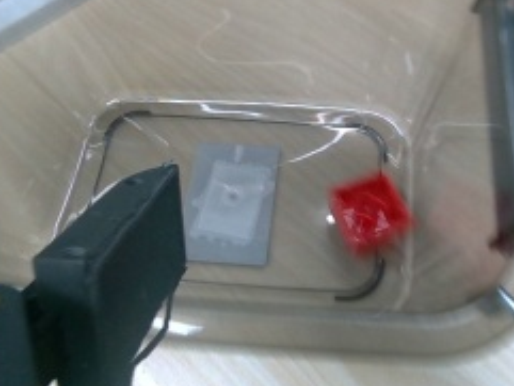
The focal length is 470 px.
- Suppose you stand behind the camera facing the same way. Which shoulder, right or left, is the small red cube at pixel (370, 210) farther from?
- left
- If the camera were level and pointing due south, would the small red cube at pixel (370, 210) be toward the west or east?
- west
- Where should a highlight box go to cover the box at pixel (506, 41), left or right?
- right
